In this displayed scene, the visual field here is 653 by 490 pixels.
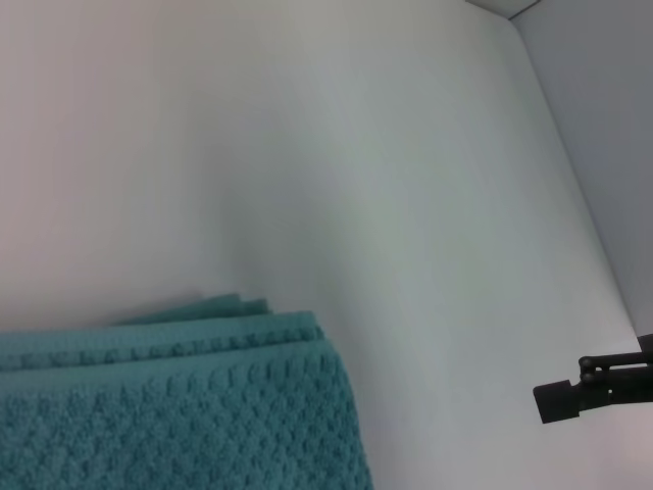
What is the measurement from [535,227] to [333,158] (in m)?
0.211

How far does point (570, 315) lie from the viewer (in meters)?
0.450

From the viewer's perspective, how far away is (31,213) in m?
0.209

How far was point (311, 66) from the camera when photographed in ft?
1.040

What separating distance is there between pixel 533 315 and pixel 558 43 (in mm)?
331

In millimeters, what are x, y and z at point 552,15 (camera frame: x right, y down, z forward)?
(220, -230, 614)

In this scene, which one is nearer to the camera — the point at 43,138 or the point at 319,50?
the point at 43,138

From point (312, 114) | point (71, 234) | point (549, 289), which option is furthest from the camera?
point (549, 289)

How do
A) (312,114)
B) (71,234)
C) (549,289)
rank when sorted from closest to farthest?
(71,234) < (312,114) < (549,289)

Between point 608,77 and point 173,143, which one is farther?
point 608,77

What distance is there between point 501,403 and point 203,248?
208 millimetres

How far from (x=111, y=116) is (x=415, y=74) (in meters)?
0.213

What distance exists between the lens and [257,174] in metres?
0.274

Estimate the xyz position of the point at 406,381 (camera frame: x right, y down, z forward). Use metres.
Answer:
(0.041, 0.065, 0.315)

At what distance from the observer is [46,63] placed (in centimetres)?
22.4

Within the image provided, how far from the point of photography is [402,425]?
30.8cm

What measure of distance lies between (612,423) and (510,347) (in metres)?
0.132

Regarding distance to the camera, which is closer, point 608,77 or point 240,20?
point 240,20

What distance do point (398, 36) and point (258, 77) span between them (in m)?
0.129

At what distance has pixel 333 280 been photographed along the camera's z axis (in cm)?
29.6

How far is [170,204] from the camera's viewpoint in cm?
24.4

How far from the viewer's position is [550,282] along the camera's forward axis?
17.49 inches

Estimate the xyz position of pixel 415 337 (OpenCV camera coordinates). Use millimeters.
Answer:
(47, 44, 326)
